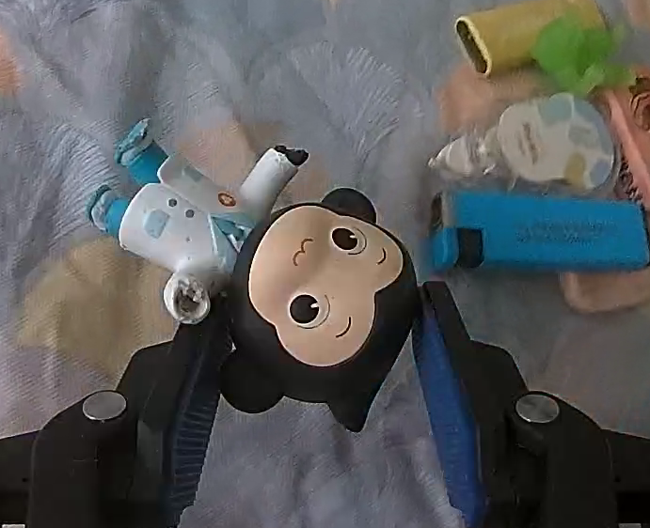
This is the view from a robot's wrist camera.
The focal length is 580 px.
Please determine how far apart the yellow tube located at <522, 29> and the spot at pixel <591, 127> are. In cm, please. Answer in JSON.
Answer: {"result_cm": 5}
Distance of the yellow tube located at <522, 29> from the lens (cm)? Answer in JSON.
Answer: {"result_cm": 19}
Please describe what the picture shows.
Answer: A cartoon figurine lies on patterned fabric between two gripper jaws, with several small objects gathered to the right.
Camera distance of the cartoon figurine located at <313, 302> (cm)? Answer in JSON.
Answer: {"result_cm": 10}
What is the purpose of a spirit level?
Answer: A spirit level is used to check whether a surface is horizontal or vertical.
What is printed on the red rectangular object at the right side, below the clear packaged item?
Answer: The object is blue, with faint dark markings.
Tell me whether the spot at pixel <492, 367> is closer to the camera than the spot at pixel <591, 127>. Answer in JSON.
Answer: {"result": true}
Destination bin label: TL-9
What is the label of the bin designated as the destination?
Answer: The destination bin is labelled TL-9.
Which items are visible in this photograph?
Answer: Cartoon figurine, yellow tube, blue rectangular object, gripper jaws, patterned fabric
